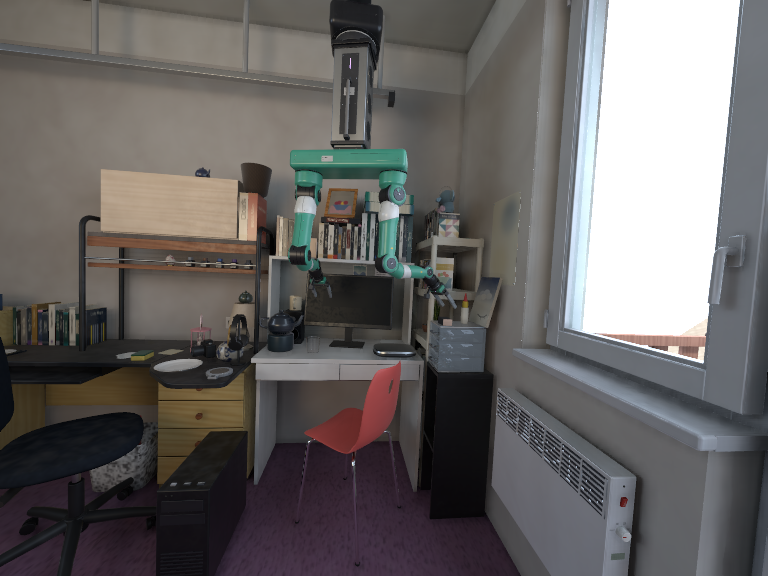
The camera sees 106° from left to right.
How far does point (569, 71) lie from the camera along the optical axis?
1205 millimetres

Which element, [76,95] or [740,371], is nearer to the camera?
[740,371]

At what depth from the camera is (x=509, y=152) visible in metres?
1.497

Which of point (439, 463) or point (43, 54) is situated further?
point (43, 54)

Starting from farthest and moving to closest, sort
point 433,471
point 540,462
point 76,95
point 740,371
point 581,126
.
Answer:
point 76,95
point 433,471
point 581,126
point 540,462
point 740,371

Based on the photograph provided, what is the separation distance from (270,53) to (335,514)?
287.7cm

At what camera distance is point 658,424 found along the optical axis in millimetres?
689

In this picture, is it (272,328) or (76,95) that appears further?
(76,95)

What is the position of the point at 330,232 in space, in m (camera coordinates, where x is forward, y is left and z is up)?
(1.878, 0.345, 0.358)

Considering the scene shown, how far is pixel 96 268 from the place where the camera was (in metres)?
1.936

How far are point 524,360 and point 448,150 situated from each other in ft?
5.336

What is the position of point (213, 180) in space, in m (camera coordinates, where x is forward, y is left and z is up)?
(1.707, 1.001, 0.631)

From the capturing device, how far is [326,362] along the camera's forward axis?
1.615m

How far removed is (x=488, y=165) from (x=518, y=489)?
163.0cm

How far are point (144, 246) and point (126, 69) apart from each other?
1.231 meters

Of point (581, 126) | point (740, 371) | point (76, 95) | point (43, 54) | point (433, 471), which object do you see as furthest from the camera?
point (76, 95)

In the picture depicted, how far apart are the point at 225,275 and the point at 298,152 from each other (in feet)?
3.822

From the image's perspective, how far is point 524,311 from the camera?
1.318 metres

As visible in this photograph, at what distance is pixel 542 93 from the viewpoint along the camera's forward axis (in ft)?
4.170

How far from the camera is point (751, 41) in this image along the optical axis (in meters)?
0.647

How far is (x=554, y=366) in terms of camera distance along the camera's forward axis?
106.1cm

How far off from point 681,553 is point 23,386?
3.105 m

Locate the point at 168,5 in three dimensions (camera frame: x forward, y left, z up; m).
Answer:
(1.854, 1.374, 1.801)
